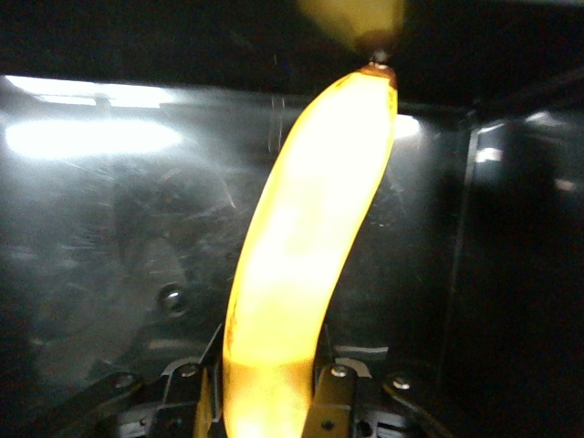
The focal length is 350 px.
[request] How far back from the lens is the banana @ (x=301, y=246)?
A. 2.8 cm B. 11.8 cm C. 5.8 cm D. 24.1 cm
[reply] B
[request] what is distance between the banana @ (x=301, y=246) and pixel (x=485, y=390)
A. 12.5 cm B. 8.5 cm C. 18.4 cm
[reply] A
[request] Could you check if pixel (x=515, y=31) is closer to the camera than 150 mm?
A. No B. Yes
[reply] B
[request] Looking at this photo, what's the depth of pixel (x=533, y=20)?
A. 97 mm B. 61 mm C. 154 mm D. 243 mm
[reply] A
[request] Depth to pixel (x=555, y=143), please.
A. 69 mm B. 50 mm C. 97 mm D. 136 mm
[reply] D
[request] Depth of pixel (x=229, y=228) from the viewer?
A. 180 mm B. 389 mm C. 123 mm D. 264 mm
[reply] A
